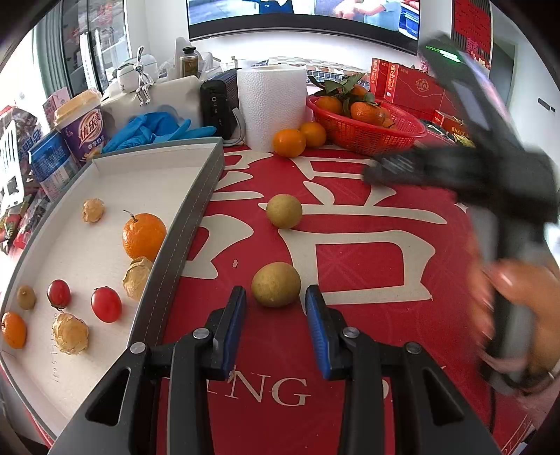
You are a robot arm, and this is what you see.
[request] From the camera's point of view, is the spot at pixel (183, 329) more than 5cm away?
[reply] yep
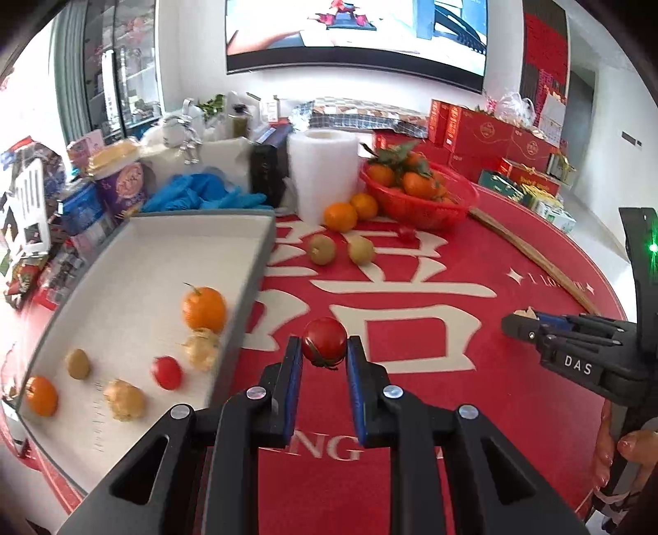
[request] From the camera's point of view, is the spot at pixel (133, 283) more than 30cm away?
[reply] nope
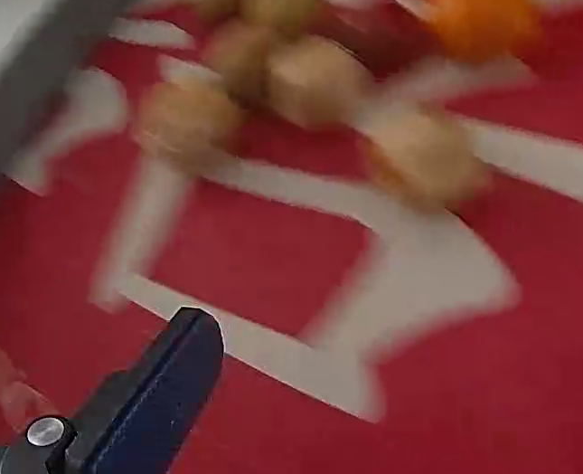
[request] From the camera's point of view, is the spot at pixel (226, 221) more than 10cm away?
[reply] yep
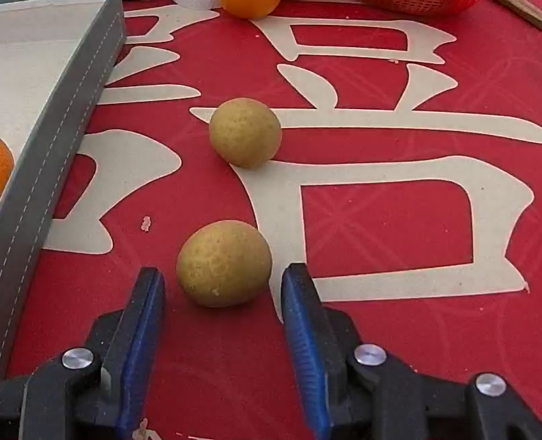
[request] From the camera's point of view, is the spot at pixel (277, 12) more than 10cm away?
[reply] yep
